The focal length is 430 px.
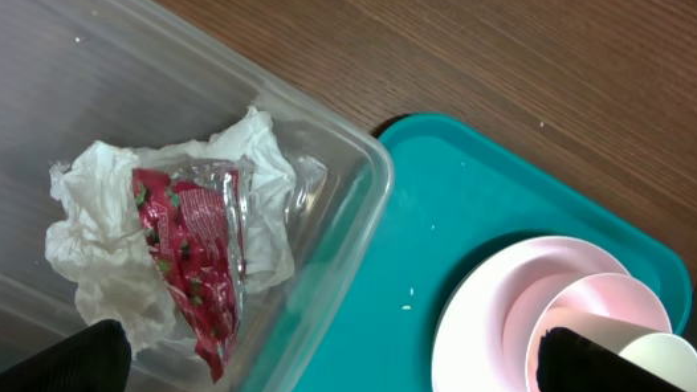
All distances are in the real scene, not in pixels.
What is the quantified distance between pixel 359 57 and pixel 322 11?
41mm

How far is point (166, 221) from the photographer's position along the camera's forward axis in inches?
9.46

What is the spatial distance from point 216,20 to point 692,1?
0.39m

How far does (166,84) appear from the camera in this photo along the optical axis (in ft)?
0.92

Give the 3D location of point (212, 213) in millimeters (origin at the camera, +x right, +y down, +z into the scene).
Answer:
(-76, 10, 238)

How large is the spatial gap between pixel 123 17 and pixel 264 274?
0.19 meters

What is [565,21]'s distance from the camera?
34.3 centimetres

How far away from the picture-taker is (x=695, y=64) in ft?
1.22

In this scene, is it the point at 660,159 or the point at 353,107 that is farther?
the point at 660,159

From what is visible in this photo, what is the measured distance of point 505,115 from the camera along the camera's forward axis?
0.34 m

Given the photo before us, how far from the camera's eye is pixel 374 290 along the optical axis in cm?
31.7

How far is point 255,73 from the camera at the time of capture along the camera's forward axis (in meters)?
0.29

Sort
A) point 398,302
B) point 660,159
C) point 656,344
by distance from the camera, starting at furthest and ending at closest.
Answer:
point 660,159, point 398,302, point 656,344

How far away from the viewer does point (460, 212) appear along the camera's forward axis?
32.9cm

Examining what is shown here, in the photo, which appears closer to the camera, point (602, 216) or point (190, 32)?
point (190, 32)

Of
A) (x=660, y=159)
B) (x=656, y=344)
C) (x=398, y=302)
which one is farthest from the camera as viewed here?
(x=660, y=159)

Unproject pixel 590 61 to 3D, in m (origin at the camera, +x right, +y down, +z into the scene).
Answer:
(0.195, -0.108, 0.350)

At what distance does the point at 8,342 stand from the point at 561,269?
15.24 inches

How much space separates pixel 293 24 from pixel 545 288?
25.7 centimetres

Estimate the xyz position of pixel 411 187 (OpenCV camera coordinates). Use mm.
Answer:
(46, -6, 319)

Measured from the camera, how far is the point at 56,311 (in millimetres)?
272

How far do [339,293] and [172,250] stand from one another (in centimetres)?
10.4

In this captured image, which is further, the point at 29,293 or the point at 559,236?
the point at 559,236
